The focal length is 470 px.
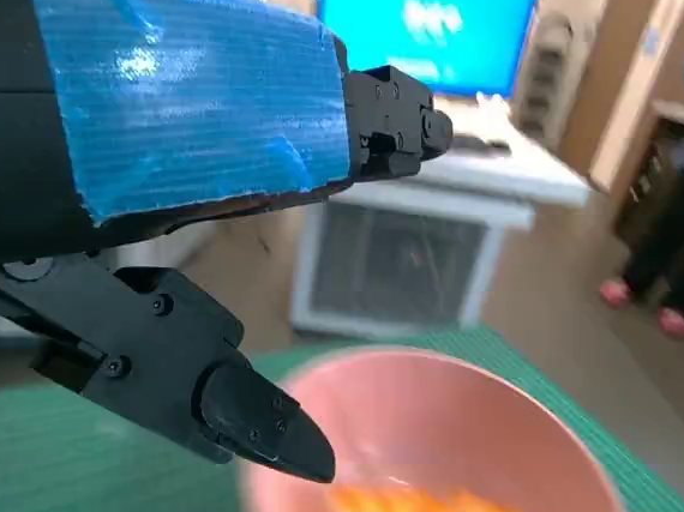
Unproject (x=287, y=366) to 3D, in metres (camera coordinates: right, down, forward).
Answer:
(-0.052, 0.105, 0.451)

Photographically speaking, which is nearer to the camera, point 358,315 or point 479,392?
point 479,392

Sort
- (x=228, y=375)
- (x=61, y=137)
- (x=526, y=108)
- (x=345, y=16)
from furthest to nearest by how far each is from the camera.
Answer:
(x=526, y=108), (x=345, y=16), (x=228, y=375), (x=61, y=137)

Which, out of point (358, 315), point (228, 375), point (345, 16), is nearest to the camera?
point (228, 375)

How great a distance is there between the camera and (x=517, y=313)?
1.87m

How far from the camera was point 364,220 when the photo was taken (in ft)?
4.35

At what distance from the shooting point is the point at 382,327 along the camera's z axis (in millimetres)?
1470

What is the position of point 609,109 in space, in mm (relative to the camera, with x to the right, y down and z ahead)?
(1942, -1065, 3368)

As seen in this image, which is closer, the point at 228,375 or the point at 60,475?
the point at 228,375

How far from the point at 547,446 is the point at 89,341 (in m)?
0.29

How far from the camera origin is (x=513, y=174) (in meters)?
1.05

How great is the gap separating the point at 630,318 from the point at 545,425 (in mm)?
2021

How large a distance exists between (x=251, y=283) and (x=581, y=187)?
1.18 meters

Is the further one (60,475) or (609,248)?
(609,248)

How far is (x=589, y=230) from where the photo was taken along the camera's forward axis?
9.673 ft

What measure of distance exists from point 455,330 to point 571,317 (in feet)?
5.26

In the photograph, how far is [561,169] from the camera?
3.784 feet

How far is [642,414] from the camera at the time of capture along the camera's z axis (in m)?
1.43

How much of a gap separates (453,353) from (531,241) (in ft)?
7.63

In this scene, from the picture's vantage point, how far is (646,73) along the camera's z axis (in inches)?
118.23

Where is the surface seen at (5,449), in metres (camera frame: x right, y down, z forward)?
(-0.233, 0.134, 0.326)

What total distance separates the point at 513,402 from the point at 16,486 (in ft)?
1.07

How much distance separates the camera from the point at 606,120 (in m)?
3.38
